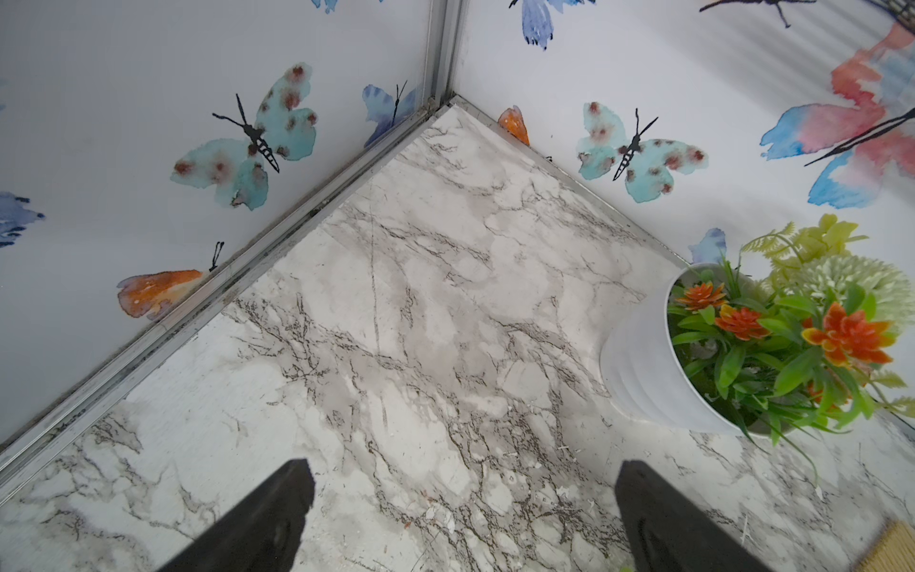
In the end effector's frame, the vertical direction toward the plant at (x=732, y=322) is down.
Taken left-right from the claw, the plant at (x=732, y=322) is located 18 centimetres right.
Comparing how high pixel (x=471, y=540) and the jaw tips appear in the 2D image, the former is lower.
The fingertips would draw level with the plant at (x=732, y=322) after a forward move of 12 centimetres.
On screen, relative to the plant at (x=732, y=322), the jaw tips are lower.
